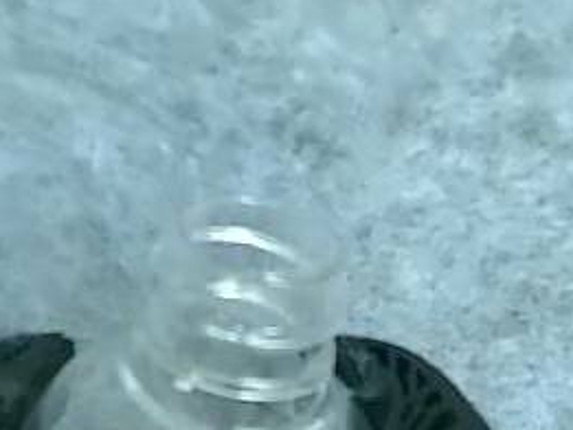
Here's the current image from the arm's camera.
the surface at (486, 257) camera range	12 centimeters.
the surface at (521, 47) camera range	11 centimeters.
the surface at (253, 108) camera range	11 centimeters.
